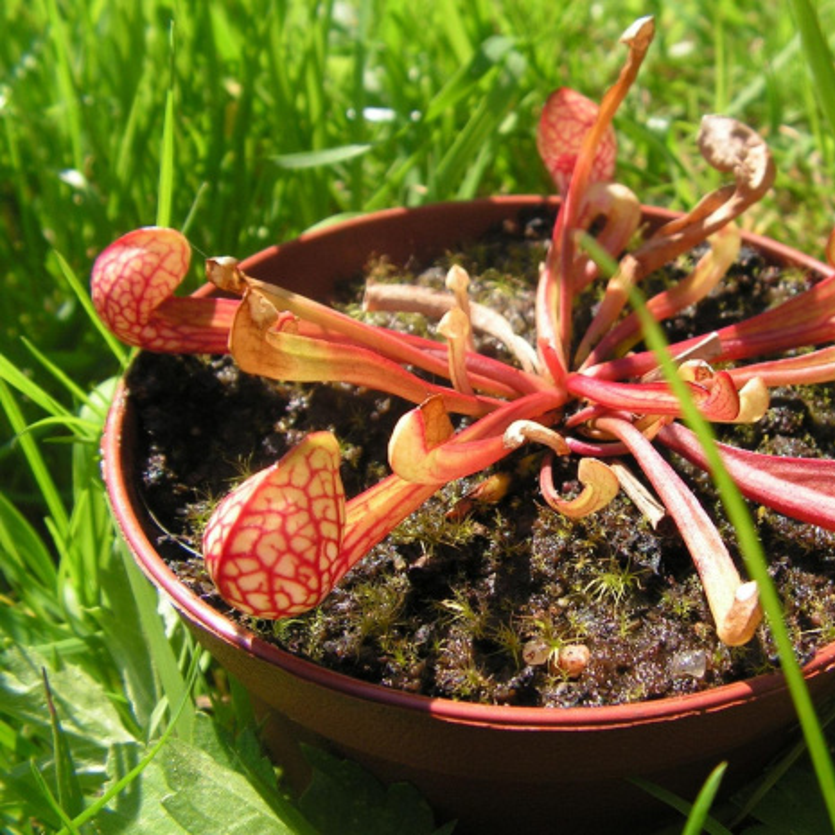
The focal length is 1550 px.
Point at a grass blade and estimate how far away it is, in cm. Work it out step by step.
Position in the image: (166, 164)
Opposite edges: (164, 225), (173, 31)
Apparent span = √((173 - 164)² + (225 - 31)²) = 194 px
True span ≈ 2.9 cm
Distance = focal length · true span / apparent span = 1550 · 2.9 / 194 = 23.2 cm
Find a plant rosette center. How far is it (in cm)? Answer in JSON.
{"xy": [573, 399], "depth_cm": 21.8}
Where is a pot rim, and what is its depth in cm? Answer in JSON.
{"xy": [410, 699], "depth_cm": 17.7}
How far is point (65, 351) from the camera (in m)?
0.265
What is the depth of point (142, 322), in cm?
20.3
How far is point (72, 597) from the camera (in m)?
0.229
